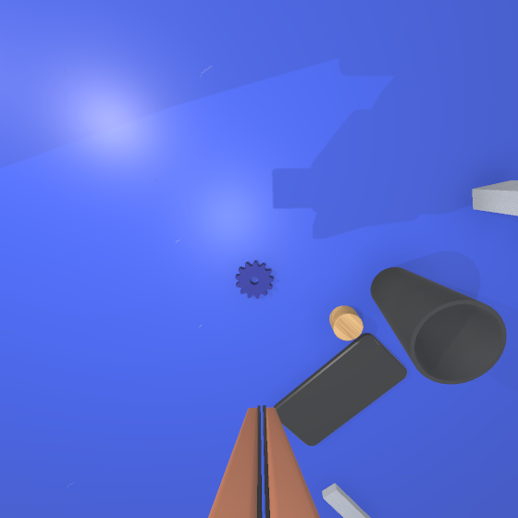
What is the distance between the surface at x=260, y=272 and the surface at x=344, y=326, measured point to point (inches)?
4.0 inches
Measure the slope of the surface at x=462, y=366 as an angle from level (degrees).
85°
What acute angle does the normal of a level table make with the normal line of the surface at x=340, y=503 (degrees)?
1°
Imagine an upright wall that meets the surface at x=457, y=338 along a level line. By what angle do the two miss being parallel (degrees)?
5°
